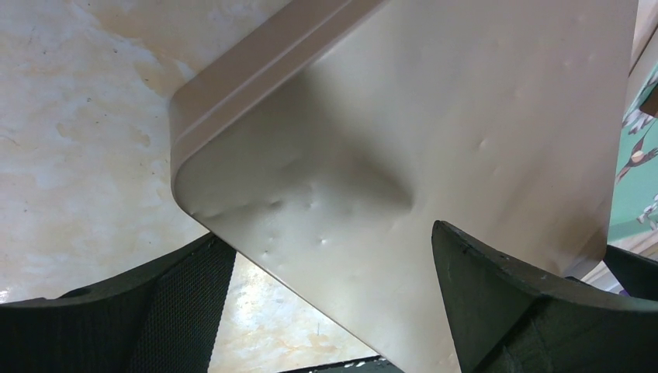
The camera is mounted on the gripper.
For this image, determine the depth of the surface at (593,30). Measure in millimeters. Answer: 143
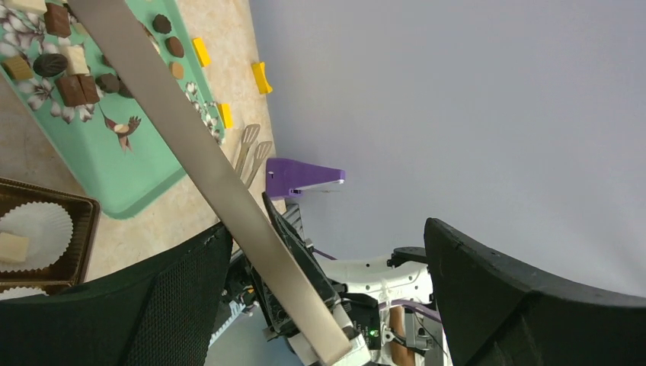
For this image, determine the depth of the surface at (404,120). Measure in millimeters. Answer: 824
